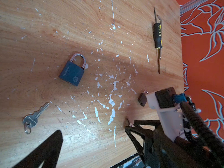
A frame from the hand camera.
**Question:** How far back from the bigger key at [34, 116] is point [165, 64] along the optical axis?
1. 48.9 centimeters
2. 19.2 centimeters
3. 30.6 centimeters
**Answer:** 3

**Question:** I'd like the distance from the camera to point [213, 119].
1. 163.1 centimeters
2. 94.8 centimeters
3. 55.1 centimeters
4. 280.6 centimeters
**Answer:** 3

**Question:** Along the viewing direction, how far away is point [95, 101]?
1. 39.6 centimeters
2. 22.1 centimeters
3. 70.8 centimeters
**Answer:** 2

**Question:** Need depth of point [9, 105] from the camera.
1. 6.2 centimeters
2. 13.3 centimeters
**Answer:** 2

**Question:** Work out how far point [15, 84] is from the camera's viewpoint.
1. 4.2 centimeters
2. 7.6 centimeters
3. 13.8 centimeters
**Answer:** 3

**Question:** Work out how far point [47, 132] is from the camera's viewpoint.
1. 8.7 centimeters
2. 16.1 centimeters
**Answer:** 2

**Question:** Depth to point [24, 121], please.
1. 14.2 centimeters
2. 75.3 centimeters
3. 43.2 centimeters
4. 24.8 centimeters
**Answer:** 1

